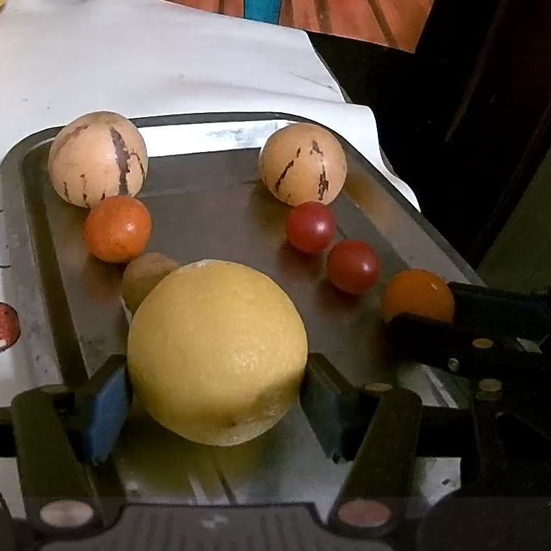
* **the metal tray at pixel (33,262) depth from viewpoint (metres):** 0.199
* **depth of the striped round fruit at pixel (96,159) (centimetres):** 21.8
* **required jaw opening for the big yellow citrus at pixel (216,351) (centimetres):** 5.0
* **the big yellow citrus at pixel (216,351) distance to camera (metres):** 0.126
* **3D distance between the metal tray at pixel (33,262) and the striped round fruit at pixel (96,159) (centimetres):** 5.3
